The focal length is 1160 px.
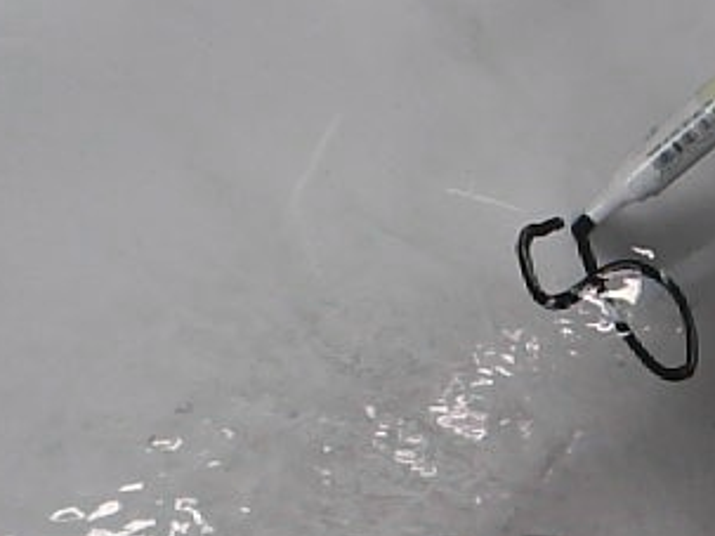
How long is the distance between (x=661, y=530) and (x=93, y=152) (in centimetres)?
18.8

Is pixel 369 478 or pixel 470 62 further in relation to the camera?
pixel 470 62

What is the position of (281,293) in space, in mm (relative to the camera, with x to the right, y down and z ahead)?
(-18, 6, 286)

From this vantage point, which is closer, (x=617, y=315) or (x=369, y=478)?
(x=369, y=478)

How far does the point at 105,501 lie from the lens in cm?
25.3

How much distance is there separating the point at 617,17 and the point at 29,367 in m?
0.219

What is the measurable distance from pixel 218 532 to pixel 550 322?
115 mm

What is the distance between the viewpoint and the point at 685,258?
1.190 ft

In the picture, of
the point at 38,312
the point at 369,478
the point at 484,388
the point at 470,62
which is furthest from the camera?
the point at 470,62

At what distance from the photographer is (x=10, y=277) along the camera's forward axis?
0.255 metres

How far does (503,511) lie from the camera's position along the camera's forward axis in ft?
0.995

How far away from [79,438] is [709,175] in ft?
0.738

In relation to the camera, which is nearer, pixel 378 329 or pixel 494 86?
pixel 378 329

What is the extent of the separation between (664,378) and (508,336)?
0.195 feet

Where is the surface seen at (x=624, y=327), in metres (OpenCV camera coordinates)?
(0.080, 0.018, 0.342)

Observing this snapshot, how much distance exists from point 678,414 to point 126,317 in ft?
0.559

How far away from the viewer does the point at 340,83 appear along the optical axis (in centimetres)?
31.1

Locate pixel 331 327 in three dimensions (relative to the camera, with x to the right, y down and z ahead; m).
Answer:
(-0.006, 0.015, 0.291)

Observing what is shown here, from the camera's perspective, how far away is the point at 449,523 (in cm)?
29.4

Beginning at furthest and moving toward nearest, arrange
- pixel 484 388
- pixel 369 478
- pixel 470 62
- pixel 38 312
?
pixel 470 62
pixel 484 388
pixel 369 478
pixel 38 312

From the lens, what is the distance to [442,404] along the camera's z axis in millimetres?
302

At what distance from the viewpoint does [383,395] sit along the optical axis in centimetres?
29.3

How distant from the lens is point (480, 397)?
308 millimetres
